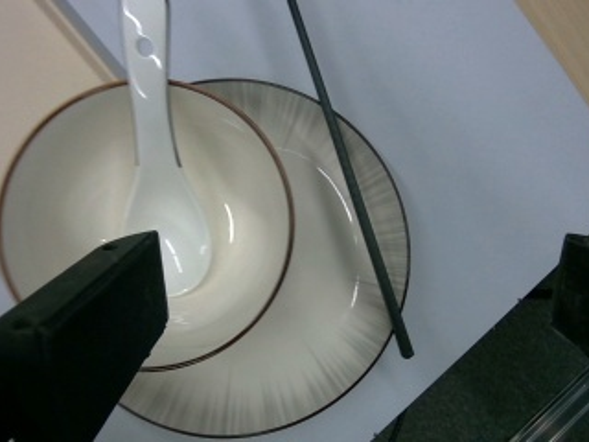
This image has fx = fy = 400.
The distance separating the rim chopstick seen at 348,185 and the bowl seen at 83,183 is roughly 12.4 centimeters.
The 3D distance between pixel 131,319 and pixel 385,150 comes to 19.7 centimeters.
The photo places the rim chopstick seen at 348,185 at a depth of 20.6 centimeters.
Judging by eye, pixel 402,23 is 24.6 centimeters from the camera.
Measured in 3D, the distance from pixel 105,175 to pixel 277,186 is 8.3 centimeters.
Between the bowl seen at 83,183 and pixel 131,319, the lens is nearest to pixel 131,319.
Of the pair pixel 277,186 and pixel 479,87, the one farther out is pixel 479,87.
